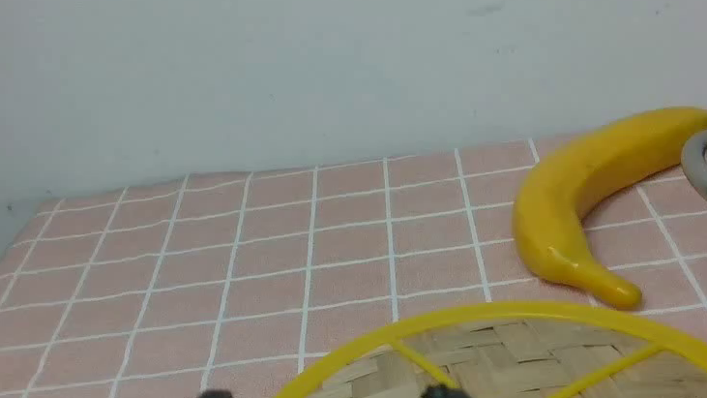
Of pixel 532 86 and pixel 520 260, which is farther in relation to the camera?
pixel 532 86

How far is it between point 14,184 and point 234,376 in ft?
1.030

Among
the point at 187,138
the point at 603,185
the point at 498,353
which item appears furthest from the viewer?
the point at 187,138

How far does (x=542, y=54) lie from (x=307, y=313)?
240 millimetres

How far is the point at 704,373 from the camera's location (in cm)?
34.2

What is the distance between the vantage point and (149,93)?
0.594 metres

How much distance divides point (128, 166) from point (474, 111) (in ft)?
0.809

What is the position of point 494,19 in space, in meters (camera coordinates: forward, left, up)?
(0.554, -0.087, 0.111)

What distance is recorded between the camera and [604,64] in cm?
56.4

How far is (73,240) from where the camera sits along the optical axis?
1.791 ft

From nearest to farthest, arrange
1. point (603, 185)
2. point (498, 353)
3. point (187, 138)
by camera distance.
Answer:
point (498, 353) → point (603, 185) → point (187, 138)

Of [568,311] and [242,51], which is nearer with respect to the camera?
[568,311]

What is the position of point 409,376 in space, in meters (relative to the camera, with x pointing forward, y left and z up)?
(0.372, -0.024, -0.076)

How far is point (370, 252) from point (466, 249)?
5.2cm

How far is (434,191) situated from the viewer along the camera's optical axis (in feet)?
1.719

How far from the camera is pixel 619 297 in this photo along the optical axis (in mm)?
400

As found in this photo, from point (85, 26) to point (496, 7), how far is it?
26.5 cm

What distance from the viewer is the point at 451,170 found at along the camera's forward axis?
54.3 centimetres

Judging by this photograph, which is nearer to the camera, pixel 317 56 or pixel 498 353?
pixel 498 353

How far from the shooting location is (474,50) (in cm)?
56.5

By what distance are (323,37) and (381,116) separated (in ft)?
0.219

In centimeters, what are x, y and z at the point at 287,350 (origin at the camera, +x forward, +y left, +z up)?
(41.6, 3.2, -7.3)

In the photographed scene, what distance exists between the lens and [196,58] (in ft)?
1.901
